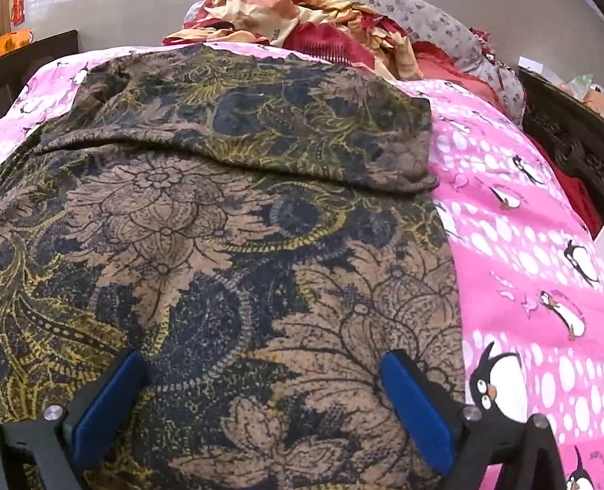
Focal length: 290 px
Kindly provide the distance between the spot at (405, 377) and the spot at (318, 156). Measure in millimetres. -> Approximately 167 millimetres.
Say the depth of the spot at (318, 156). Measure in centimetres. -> Approximately 20.9 centimetres.
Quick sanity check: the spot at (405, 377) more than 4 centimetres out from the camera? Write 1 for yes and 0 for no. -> 1
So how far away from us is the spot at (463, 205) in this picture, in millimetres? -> Approximately 222 millimetres.
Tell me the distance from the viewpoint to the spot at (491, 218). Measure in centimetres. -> Approximately 21.5 centimetres.
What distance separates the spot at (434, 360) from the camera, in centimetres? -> Approximately 10.1 centimetres.
